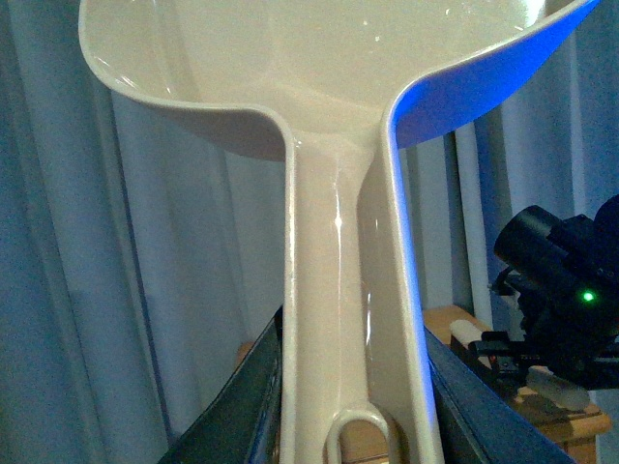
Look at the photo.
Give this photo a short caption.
Beige dustpan-like object held up close
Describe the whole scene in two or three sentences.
A large beige object shaped like a dustpan, with a hole at the end of its handle, fills the middle of the view between dark gripper fingers. Behind it are a brown wooden surface and a black, arm-like piece of equipment on the right. Blue-grey curtains hang across the background.
At what distance from the camera does the beige plastic dustpan at column 329, row 58 appear? In cm, please.
19.4 cm
Along the viewing direction, how far away is the spot at pixel column 359, row 230? In cm, please.
10.3 cm
Can you tell how far the spot at pixel column 280, row 86 is from the camera? In cm, please.
19.7 cm
How far from the beige plastic dustpan at column 329, row 58 is the spot at pixel column 369, row 46? In cm, please.
2.1 cm
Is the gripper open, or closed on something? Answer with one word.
Closed
